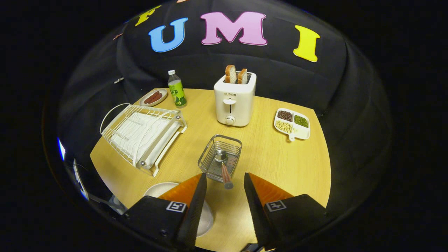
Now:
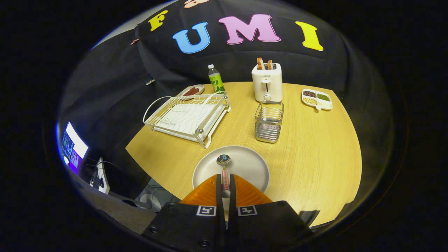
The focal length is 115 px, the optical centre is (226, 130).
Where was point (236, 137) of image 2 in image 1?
[184, 169]
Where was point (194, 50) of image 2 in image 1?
[165, 49]
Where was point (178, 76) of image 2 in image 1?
[147, 75]
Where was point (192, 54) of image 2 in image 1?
[162, 53]
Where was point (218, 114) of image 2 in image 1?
[170, 136]
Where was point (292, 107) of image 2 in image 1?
[258, 133]
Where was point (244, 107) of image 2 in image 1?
[202, 128]
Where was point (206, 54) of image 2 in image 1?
[177, 54]
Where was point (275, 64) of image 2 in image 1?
[250, 74]
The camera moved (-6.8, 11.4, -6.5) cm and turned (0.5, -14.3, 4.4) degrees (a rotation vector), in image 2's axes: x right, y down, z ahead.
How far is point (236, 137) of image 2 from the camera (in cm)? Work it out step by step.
In image 1: (184, 169)
Lens distortion: too large to triangulate
Depth by eye ≈ 38.8 cm
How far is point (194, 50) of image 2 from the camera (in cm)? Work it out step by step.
In image 1: (165, 49)
Lens distortion: too large to triangulate
Depth by eye ≈ 63.9 cm
